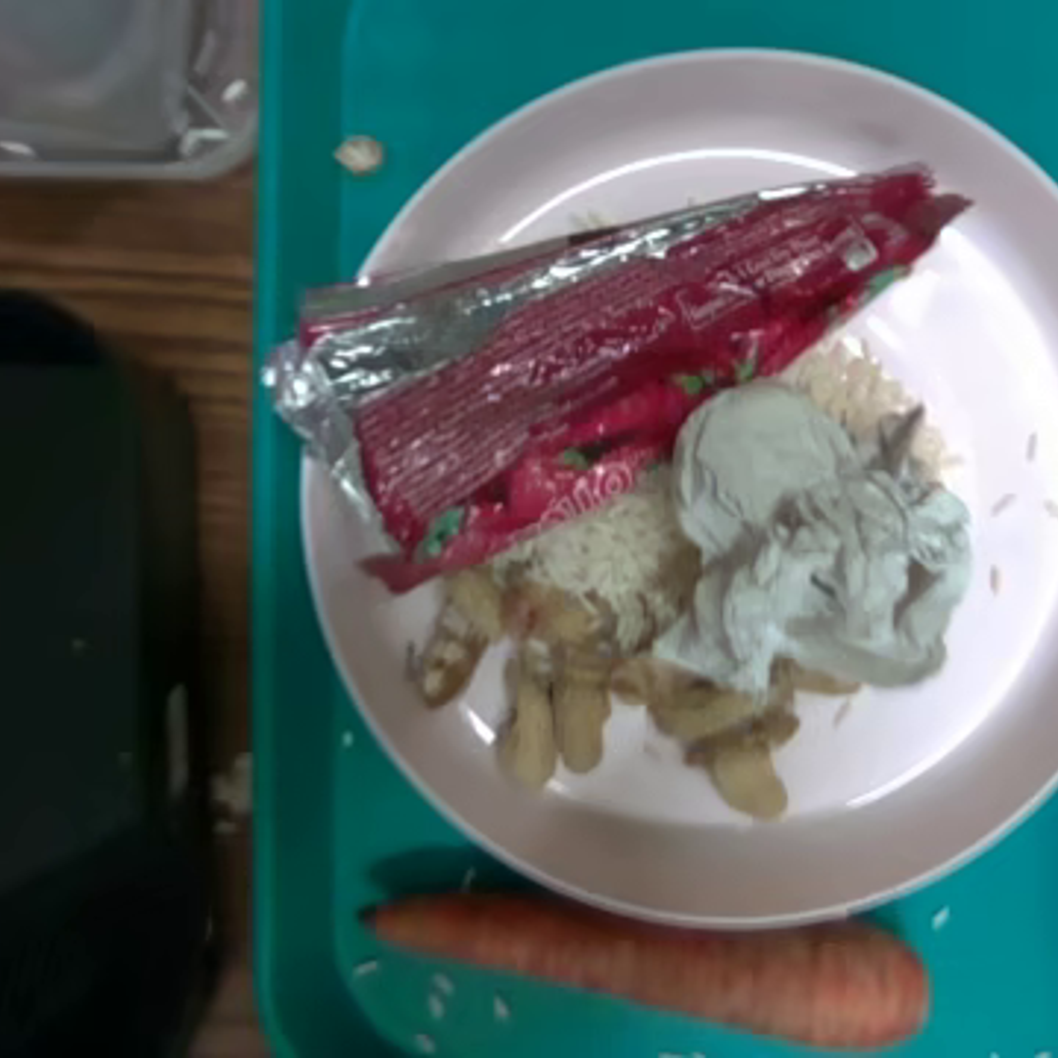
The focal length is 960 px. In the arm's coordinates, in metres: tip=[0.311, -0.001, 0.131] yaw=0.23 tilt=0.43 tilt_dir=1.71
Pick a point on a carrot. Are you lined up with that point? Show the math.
Carrot: at (659, 971)
Spot straight below the gripper: (635, 668)
Error right in the picture ≈ 0.005 m
Error up in the picture ≈ -0.069 m
Picture right, in the arm's axes = (cos(yaw), sin(yaw)) = (cos(0.23), sin(0.23)) = (0.974, 0.228)
Picture up, in the arm's axes = (-sin(yaw), cos(yaw)) = (-0.228, 0.974)
Move = error right × picture right + error up × picture up = 0.005 × (0.974, 0.228) + (-0.069) × (-0.228, 0.974) = (0.021, -0.066) m
Target = tip + move = (0.311, -0.001) + (0.021, -0.066) = (0.332, -0.067) m
Distance to move = √(0.021² + (-0.066)²) = 0.069 m
Lined up (within 0.02 m)? 0.069 ≥ 0.02, so no
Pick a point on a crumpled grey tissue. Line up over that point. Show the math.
Crumpled grey tissue: at (821, 559)
Spot straight below the gripper: (635, 668)
Error right in the picture ≈ 0.030 m
Error up in the picture ≈ 0.027 m
Picture right, in the arm's axes = (cos(yaw), sin(yaw)) = (cos(0.23), sin(0.23)) = (0.974, 0.228)
Picture up, in the arm's axes = (-sin(yaw), cos(yaw)) = (-0.228, 0.974)
Move = error right × picture right + error up × picture up = 0.030 × (0.974, 0.228) + 0.027 × (-0.228, 0.974) = (0.023, 0.033) m
Target = tip + move = (0.311, -0.001) + (0.023, 0.033) = (0.334, 0.032) m
Distance to move = √(0.023² + 0.033²) = 0.040 m
Already lined up (within 0.02 m)? 0.040 ≥ 0.02, so no
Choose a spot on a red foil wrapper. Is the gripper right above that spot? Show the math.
Red foil wrapper: at (598, 351)
Spot straight below the gripper: (635, 668)
Error right in the picture ≈ -0.008 m
Error up in the picture ≈ 0.065 m
Picture right, in the arm's axes = (cos(yaw), sin(yaw)) = (cos(0.23), sin(0.23)) = (0.974, 0.228)
Picture up, in the arm's axes = (-sin(yaw), cos(yaw)) = (-0.228, 0.974)
Move = error right × picture right + error up × picture up = -0.008 × (0.974, 0.228) + 0.065 × (-0.228, 0.974) = (-0.023, 0.061) m
Target = tip + move = (0.311, -0.001) + (-0.023, 0.061) = (0.288, 0.060) m
Distance to move = √((-0.023)² + 0.061²) = 0.065 m
Lined up (within 0.02 m)? 0.065 ≥ 0.02, so no
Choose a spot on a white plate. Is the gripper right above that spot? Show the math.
White plate: at (1044, 442)
Spot straight below the gripper: (635, 668)
Error right in the picture ≈ 0.094 m
Error up in the picture ≈ 0.051 m
Picture right, in the arm's axes = (cos(yaw), sin(yaw)) = (cos(0.23), sin(0.23)) = (0.974, 0.228)
Picture up, in the arm's axes = (-sin(yaw), cos(yaw)) = (-0.228, 0.974)
Move = error right × picture right + error up × picture up = 0.094 × (0.974, 0.228) + 0.051 × (-0.228, 0.974) = (0.080, 0.071) m
Target = tip + move = (0.311, -0.001) + (0.080, 0.071) = (0.391, 0.070) m
Distance to move = √(0.080² + 0.071²) = 0.107 m
Lined up (within 0.02 m)? 0.107 ≥ 0.02, so no
